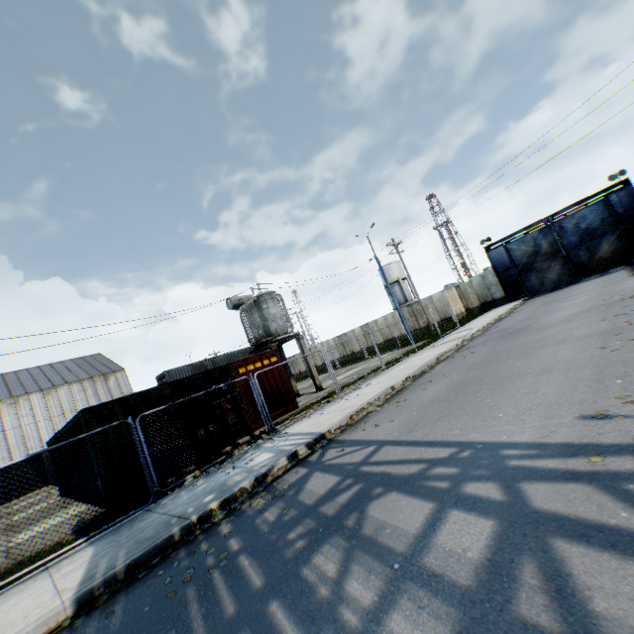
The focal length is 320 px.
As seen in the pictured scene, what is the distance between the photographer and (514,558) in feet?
8.38

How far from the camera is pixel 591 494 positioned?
2.90m

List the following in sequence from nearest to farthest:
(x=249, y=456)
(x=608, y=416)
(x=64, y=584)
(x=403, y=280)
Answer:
(x=608, y=416), (x=64, y=584), (x=249, y=456), (x=403, y=280)

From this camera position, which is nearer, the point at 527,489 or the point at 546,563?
the point at 546,563

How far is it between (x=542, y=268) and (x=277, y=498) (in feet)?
107

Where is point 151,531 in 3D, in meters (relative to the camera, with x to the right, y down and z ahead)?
(-3.10, 4.01, 5.93)

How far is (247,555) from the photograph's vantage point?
418cm

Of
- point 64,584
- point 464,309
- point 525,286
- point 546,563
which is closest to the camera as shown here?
point 546,563

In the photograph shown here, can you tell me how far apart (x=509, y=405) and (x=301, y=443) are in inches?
190

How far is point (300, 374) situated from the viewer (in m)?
48.4

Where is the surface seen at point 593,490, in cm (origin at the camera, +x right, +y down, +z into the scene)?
(256, 161, 294)

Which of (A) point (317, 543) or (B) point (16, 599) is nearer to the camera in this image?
(A) point (317, 543)

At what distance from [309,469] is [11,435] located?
50475mm

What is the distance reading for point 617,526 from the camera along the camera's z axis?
2.47 meters

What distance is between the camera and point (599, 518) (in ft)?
8.57

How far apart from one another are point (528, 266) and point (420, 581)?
111 feet

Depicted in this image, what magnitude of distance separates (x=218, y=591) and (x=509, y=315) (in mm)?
22869

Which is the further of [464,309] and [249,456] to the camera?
[464,309]

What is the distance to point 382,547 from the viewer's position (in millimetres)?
3299

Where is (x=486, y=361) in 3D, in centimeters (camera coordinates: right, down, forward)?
(545, 141, 1016)

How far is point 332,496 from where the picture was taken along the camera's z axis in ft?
16.1

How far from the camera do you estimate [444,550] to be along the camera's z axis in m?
2.93

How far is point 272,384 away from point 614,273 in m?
24.1
